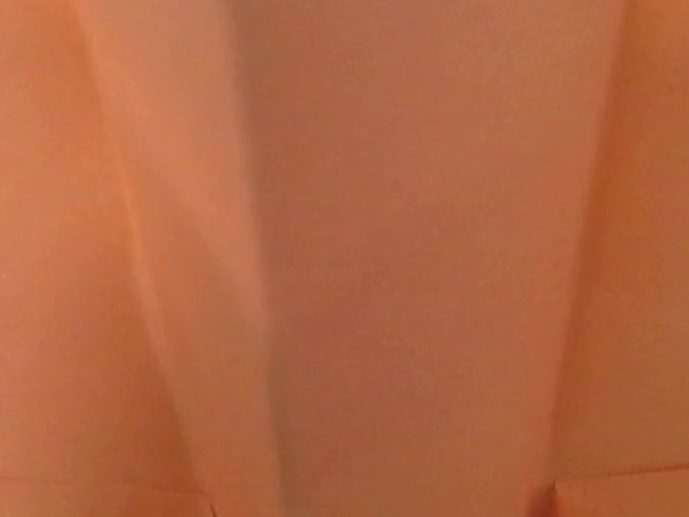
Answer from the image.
[request] How far away from the viewer does the point at (319, 406) sit?
[reply] about 6.9 centimetres
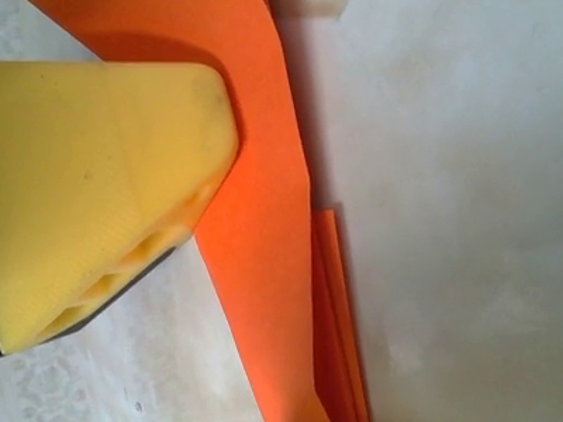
[request] How far away from the viewer does the point at (293, 179) sit?
[reply] about 8.2 centimetres
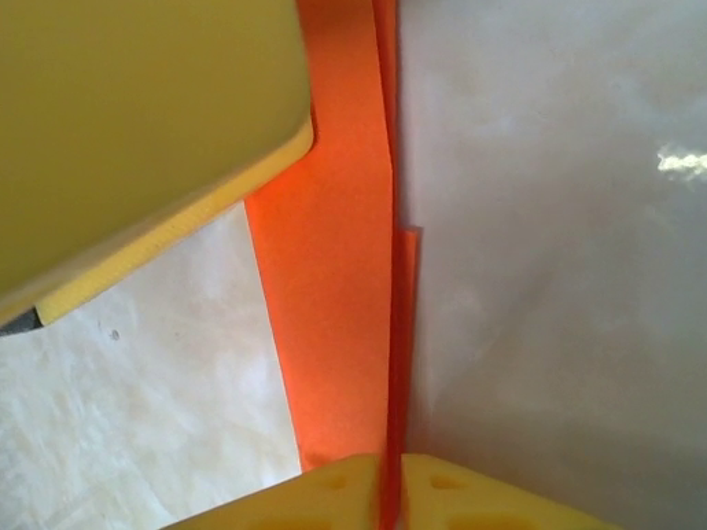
[request] How far away from the viewer does the point at (702, 151) sit?
[reply] about 6.0 centimetres
